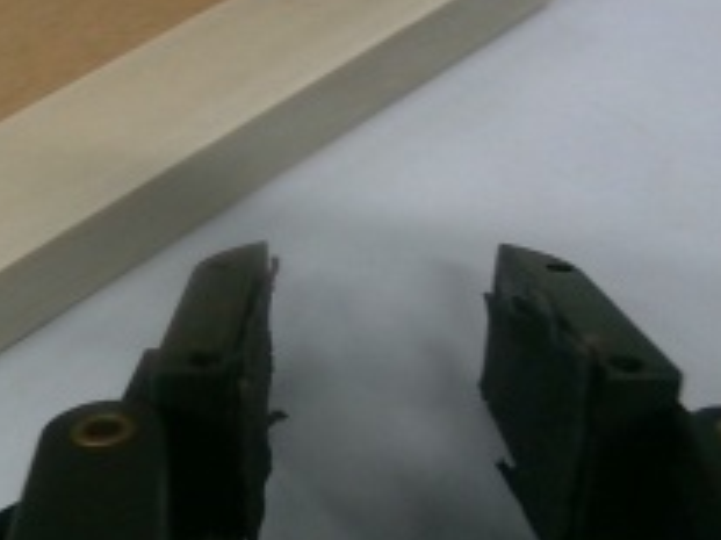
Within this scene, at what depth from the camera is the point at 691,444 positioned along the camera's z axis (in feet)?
0.219

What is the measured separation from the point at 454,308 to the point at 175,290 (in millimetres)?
44

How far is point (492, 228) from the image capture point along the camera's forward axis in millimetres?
130

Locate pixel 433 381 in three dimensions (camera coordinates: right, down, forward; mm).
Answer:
(11, 17, 115)

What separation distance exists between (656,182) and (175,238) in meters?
0.083

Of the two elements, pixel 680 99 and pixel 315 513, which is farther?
pixel 680 99

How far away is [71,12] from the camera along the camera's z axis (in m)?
0.140

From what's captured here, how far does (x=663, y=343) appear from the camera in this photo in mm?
121

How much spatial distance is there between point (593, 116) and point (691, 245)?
30mm

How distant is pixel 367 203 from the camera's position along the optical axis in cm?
12.9

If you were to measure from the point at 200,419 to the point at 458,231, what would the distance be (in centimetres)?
6.9

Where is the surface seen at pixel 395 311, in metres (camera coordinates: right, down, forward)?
(0.005, 0.007, 0.120)

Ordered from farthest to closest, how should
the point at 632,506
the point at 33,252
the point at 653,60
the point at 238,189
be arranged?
the point at 653,60 → the point at 238,189 → the point at 33,252 → the point at 632,506

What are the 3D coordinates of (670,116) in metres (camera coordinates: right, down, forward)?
(0.057, -0.028, 0.144)

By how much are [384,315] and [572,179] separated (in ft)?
0.141

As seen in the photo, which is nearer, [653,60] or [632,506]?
[632,506]

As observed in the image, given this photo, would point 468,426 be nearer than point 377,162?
Yes

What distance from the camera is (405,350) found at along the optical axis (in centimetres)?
11.7

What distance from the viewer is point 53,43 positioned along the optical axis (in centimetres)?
13.7

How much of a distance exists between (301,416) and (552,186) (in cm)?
6.0

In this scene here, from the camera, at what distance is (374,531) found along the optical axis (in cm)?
10.5

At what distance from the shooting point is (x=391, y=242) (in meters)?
0.126

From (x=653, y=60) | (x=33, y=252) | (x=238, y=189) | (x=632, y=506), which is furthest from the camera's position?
(x=653, y=60)
